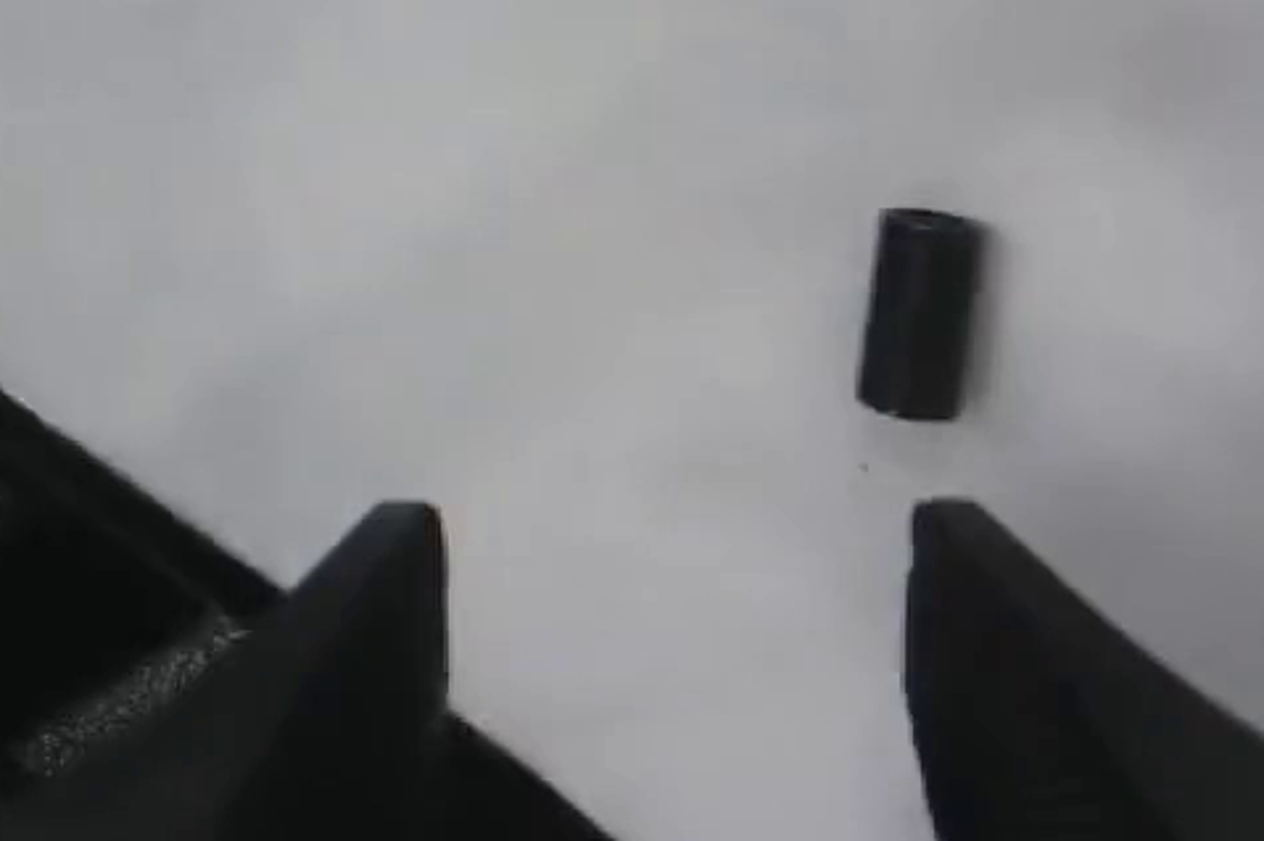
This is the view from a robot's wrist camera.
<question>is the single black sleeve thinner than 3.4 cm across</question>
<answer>yes</answer>
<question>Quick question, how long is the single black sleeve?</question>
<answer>3.7 cm</answer>
